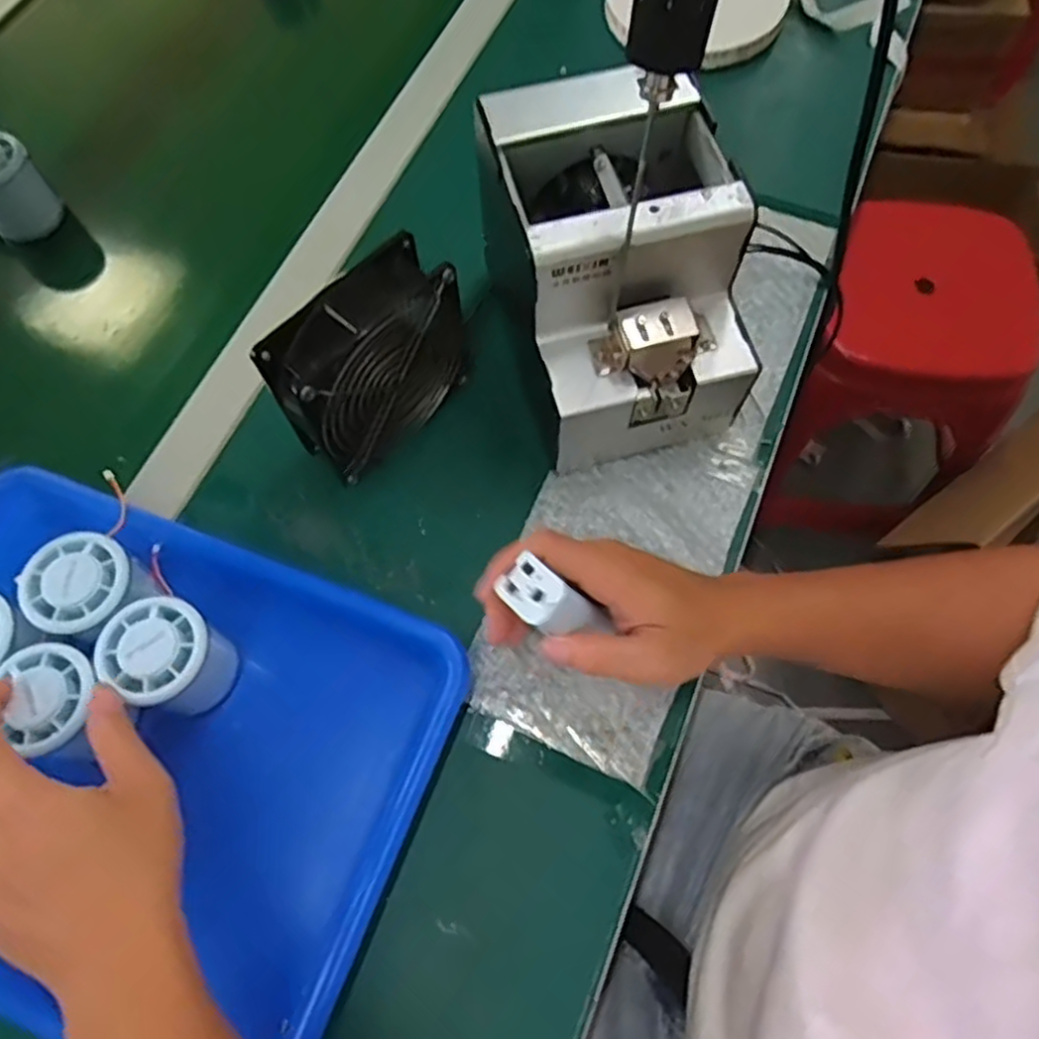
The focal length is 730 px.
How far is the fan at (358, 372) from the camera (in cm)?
45.2
